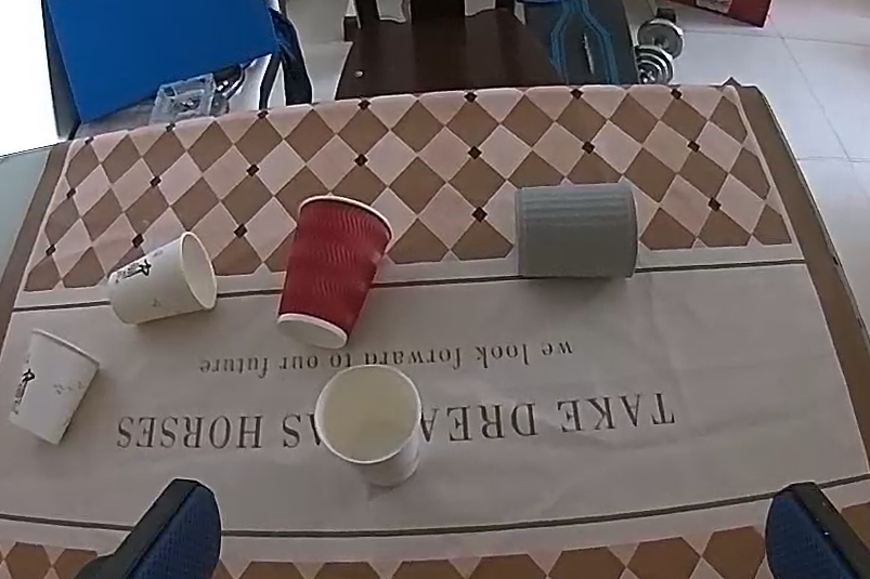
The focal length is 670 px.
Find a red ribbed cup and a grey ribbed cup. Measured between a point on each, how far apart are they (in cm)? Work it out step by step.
Red ribbed cup: pixel (332, 268), depth ≈ 54.7 cm
Grey ribbed cup: pixel (575, 231), depth ≈ 55.9 cm
Difference across the image ≈ 20.6 cm
Depth difference = 55.9 - 54.7 = 1.2 cm
Total distance = sqrt(difference across the image^2 + depth difference^2) = sqrt(20.6^2 + 1.2^2) = 20.6 cm
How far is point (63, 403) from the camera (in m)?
0.508
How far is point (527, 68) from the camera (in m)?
1.291
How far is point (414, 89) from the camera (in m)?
1.240
